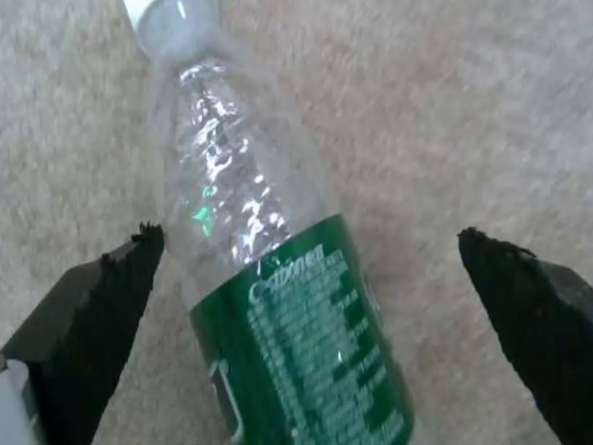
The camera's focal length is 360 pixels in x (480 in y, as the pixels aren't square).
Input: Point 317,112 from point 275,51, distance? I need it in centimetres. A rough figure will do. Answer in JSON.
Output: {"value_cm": 3}
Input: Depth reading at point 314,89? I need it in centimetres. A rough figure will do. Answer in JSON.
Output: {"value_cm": 16}
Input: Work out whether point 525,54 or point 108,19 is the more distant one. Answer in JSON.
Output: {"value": "point 525,54"}
